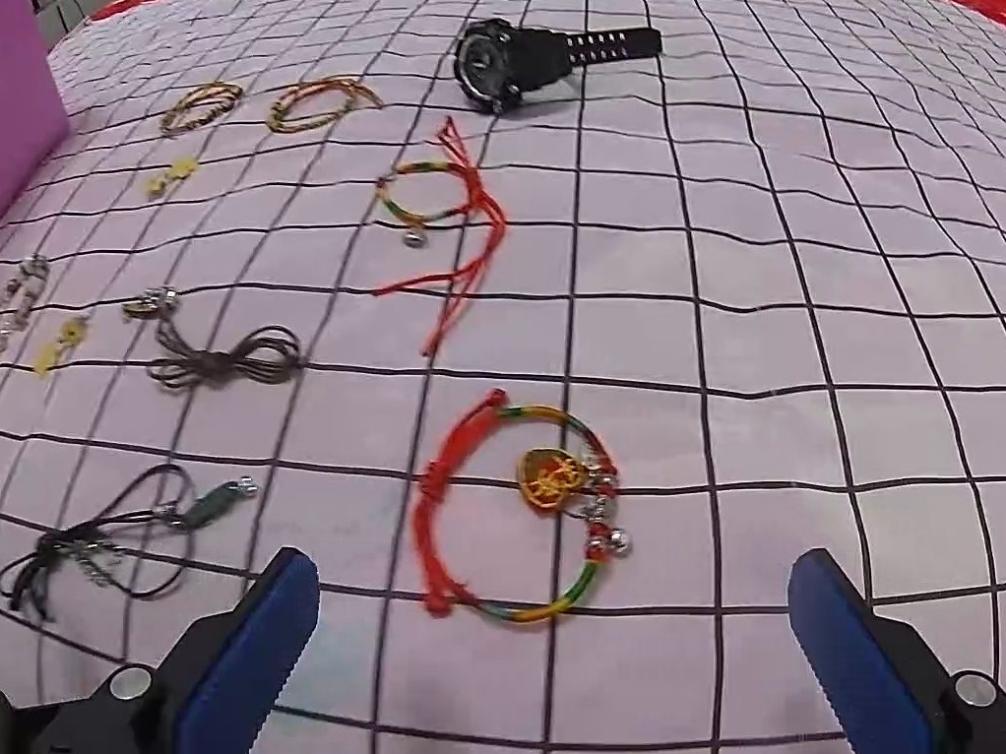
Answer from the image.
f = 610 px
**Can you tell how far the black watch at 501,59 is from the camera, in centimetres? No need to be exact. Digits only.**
28

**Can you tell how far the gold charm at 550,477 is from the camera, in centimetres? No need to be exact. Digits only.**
18

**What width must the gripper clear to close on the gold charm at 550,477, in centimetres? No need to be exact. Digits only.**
2

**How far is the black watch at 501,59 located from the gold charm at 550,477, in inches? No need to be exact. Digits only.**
9

